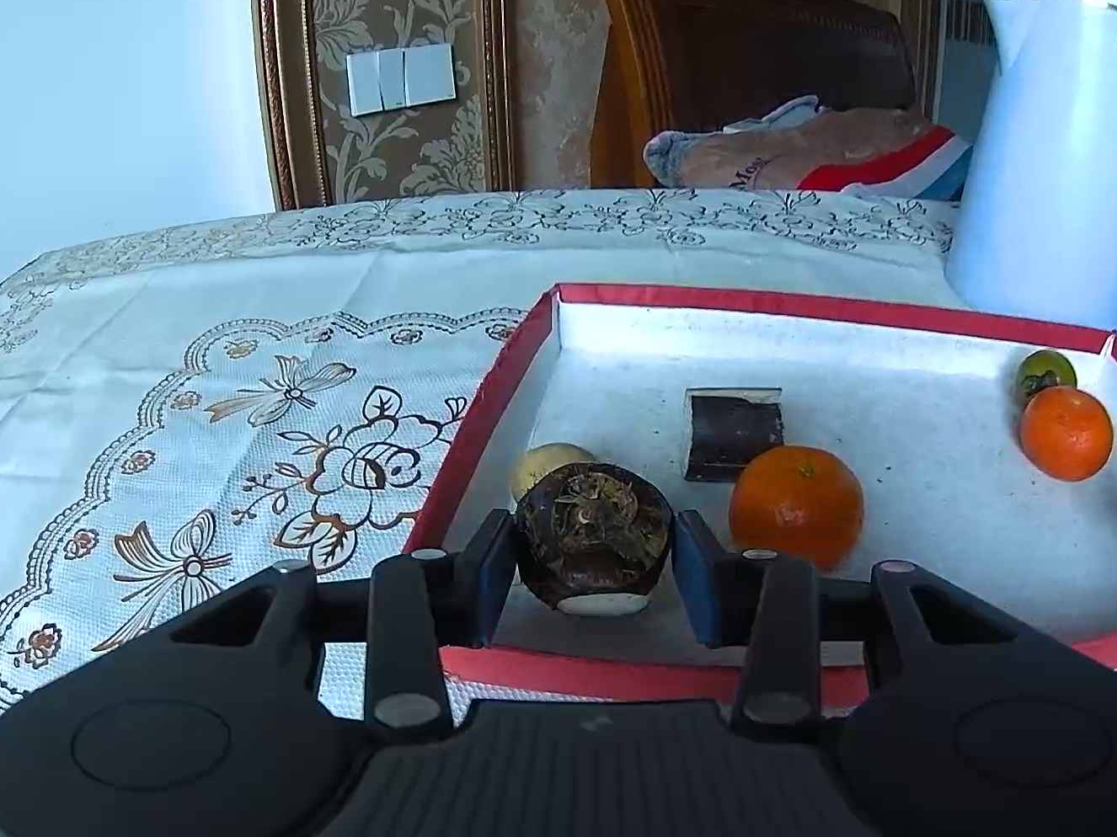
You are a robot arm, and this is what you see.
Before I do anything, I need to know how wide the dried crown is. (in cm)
3.8

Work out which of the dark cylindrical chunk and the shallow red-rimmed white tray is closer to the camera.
dark cylindrical chunk

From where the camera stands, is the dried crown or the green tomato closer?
dried crown

